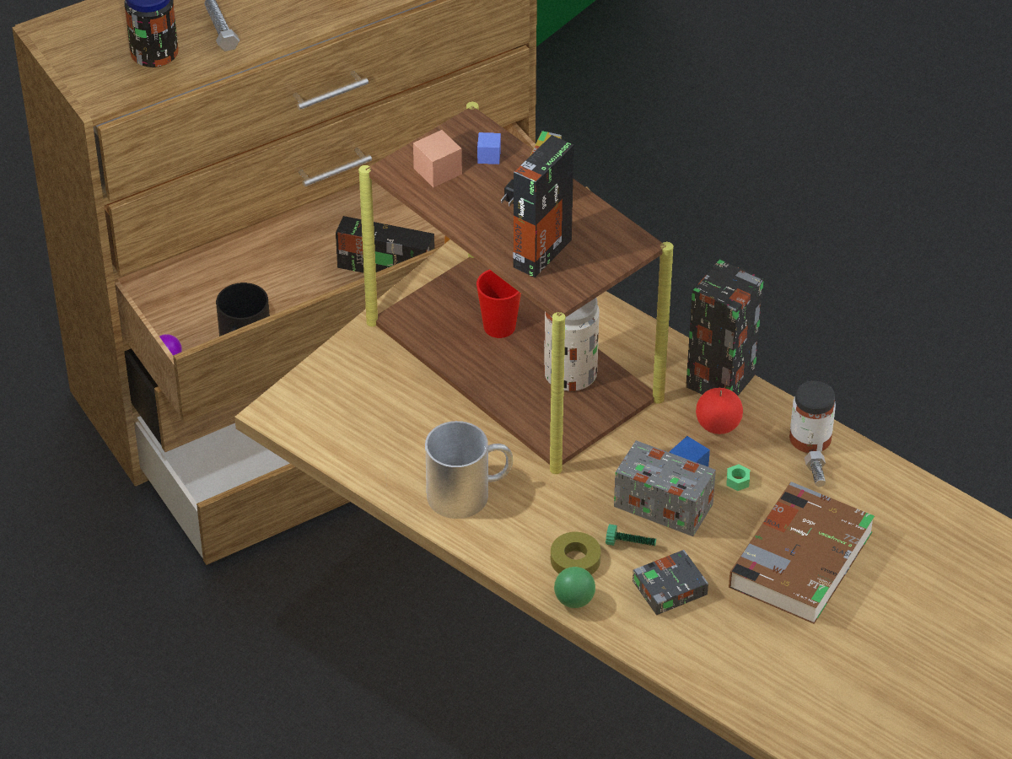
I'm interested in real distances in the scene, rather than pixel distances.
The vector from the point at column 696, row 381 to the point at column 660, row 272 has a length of 0.25 meters.
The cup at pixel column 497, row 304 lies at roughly 4.18 meters from the camera.
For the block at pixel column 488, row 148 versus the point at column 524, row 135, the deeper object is the point at column 524, row 135.
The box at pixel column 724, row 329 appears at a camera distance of 4.05 meters.
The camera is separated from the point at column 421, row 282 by 4.34 meters.
